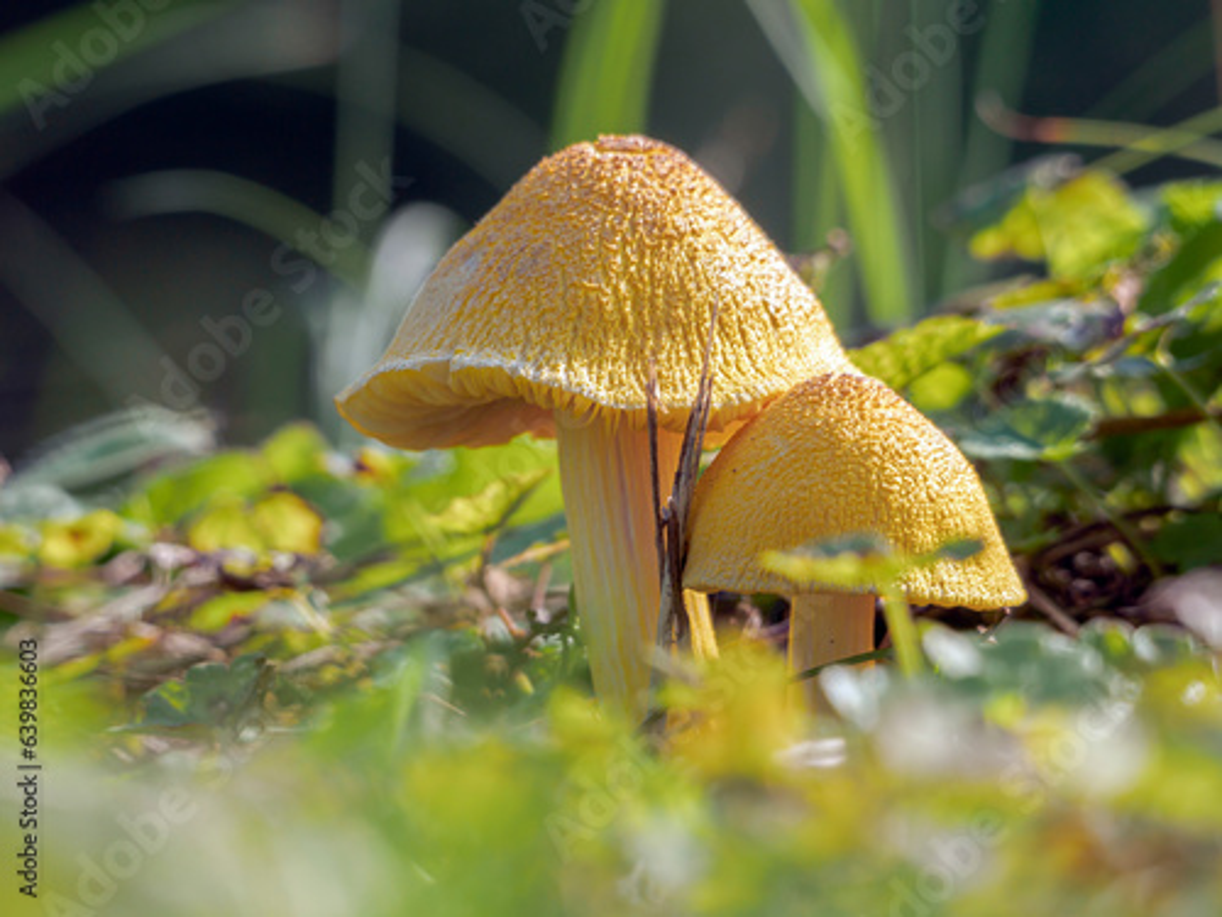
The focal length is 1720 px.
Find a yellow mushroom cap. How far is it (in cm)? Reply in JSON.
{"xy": [597, 309], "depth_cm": 17.2}
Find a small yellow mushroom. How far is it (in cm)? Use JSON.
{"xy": [839, 497], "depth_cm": 16.4}
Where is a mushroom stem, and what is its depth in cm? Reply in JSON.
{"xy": [614, 548], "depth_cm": 18.6}
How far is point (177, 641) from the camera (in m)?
0.23
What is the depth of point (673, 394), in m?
0.17
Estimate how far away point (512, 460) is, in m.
0.22
